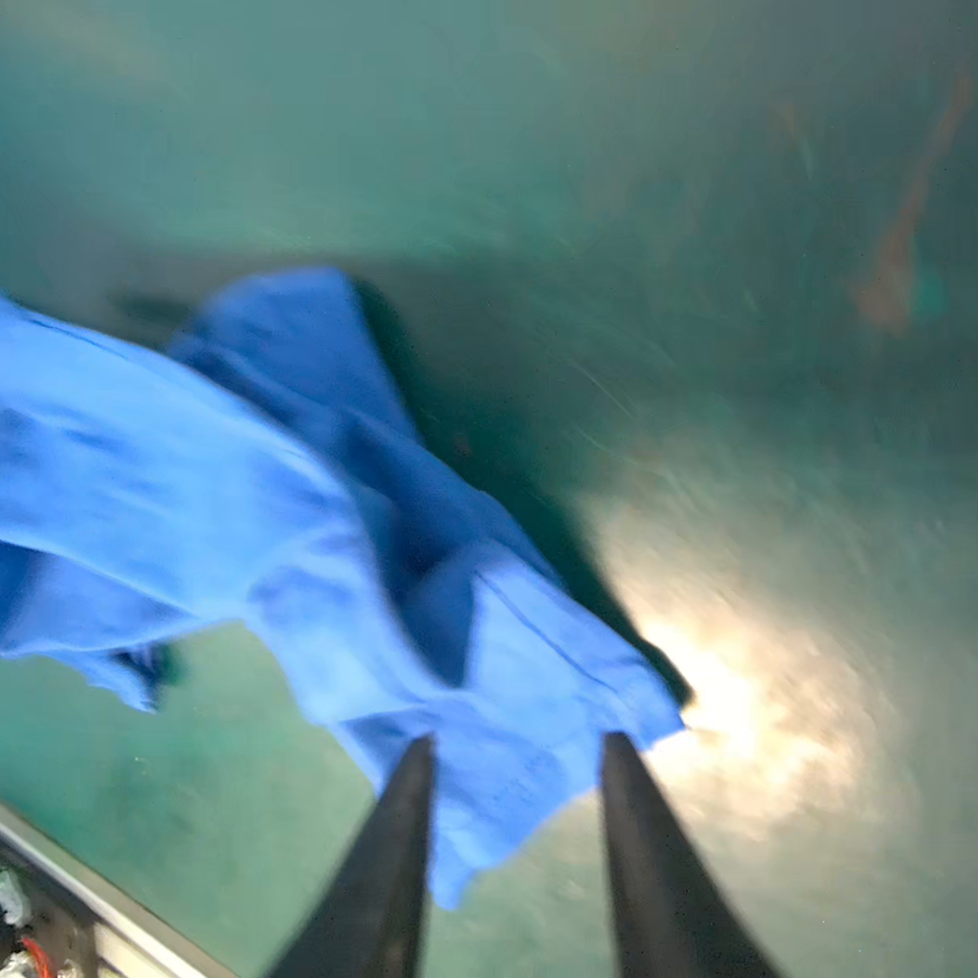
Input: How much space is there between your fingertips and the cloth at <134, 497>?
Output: Something like 191 mm.
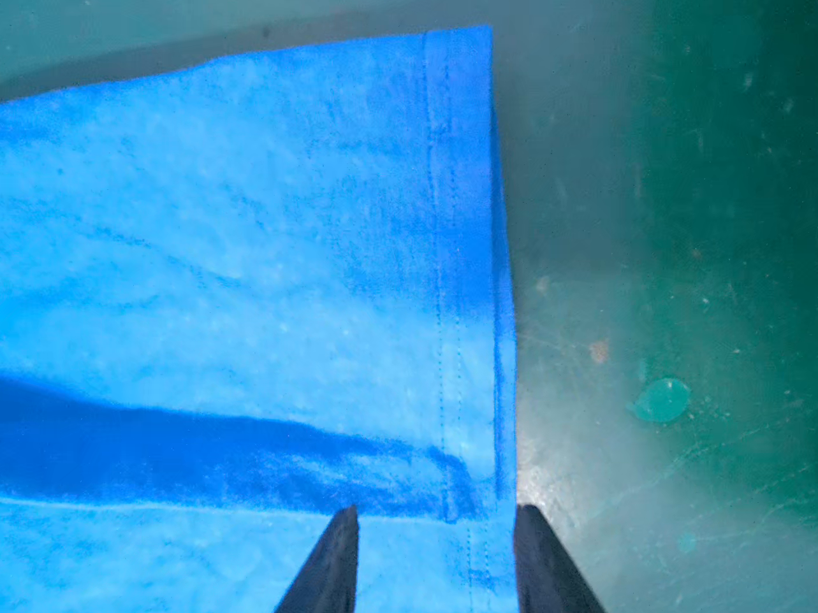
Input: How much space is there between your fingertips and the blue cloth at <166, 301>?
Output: Something like 111 mm.
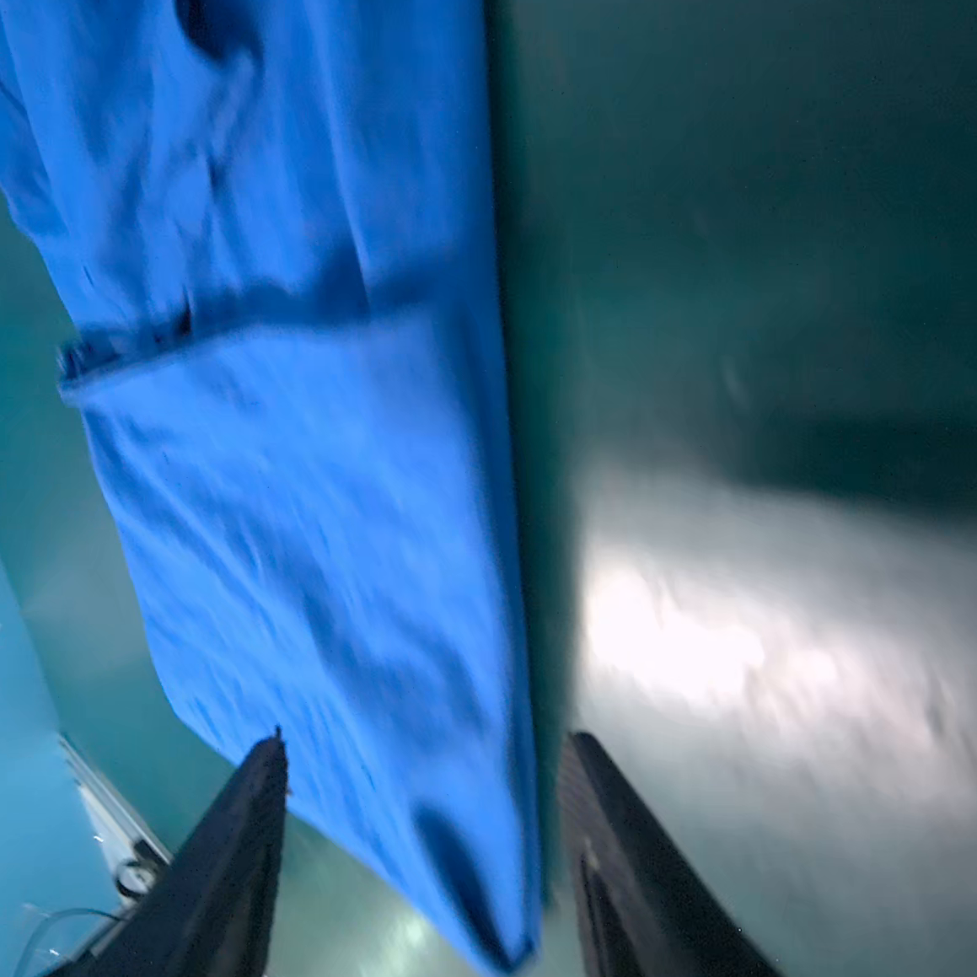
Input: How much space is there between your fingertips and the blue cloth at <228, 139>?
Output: Something like 154 mm.
